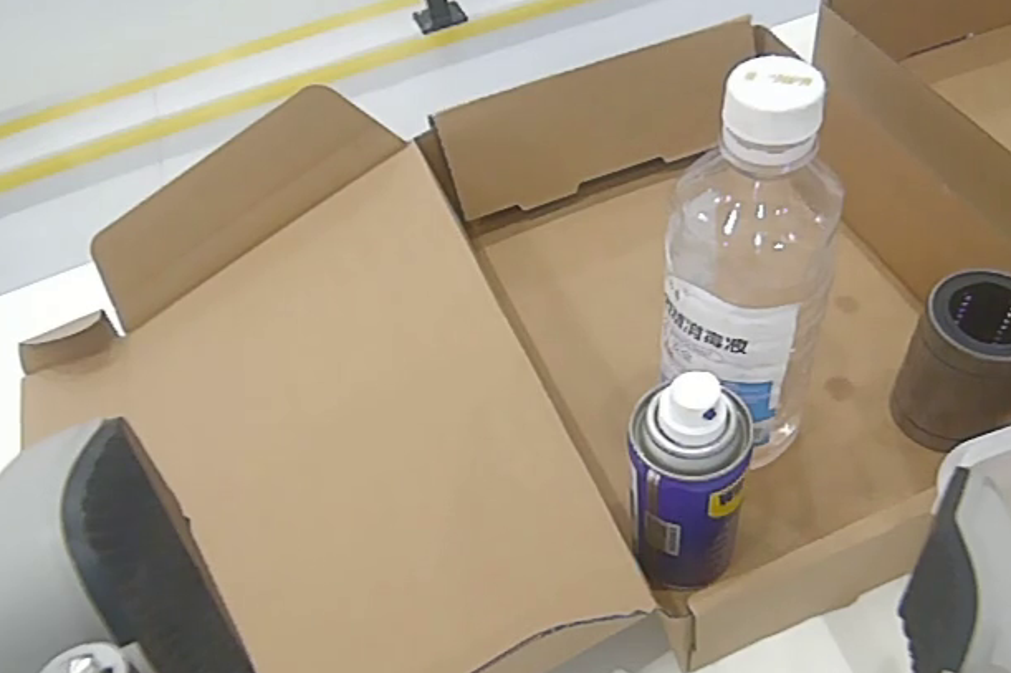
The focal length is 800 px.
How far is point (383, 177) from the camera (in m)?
0.43
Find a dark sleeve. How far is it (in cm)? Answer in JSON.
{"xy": [977, 353], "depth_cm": 31.2}
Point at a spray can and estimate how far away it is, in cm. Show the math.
Position in the image: (687, 482)
Edge pixels: (631, 482), (743, 482)
Apparent span = 743 - 631 = 112 px
True span ~ 3.9 cm
Depth = focal length * true span / apparent span = 800 * 3.9 / 112 = 27.9 cm
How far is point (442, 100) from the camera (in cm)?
202.5
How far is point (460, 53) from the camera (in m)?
2.13
